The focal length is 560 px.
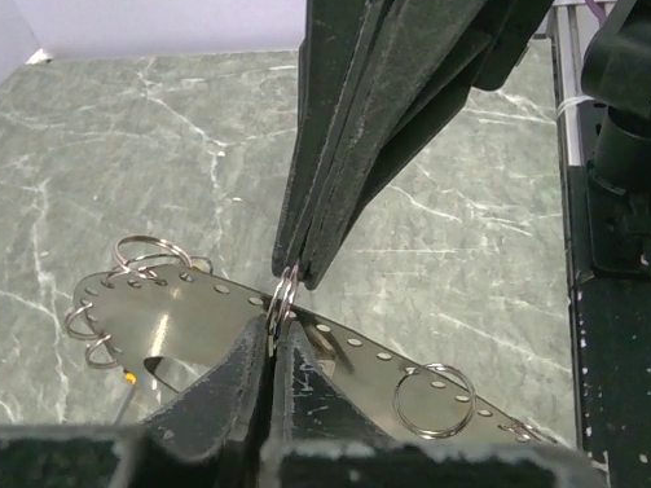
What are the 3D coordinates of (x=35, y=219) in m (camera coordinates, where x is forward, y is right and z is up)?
(0.547, -0.291, 0.025)

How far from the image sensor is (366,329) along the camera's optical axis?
403mm

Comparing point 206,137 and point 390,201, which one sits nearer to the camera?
point 390,201

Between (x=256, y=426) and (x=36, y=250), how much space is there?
1.668 ft

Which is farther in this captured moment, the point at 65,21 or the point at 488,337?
the point at 65,21

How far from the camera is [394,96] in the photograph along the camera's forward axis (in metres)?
0.120

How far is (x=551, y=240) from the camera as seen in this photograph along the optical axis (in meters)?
0.433

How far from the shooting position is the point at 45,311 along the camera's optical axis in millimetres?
462

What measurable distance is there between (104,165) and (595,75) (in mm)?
466

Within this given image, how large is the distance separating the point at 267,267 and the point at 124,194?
0.191 m

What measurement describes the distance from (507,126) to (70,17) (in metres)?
0.625

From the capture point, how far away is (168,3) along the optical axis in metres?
0.738

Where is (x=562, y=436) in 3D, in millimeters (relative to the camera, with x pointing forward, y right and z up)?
(333, 141, -115)

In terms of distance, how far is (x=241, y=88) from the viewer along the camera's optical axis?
0.648 m

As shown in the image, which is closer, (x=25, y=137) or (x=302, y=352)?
(x=302, y=352)

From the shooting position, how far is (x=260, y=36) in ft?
2.456

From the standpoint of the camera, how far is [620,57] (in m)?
0.355
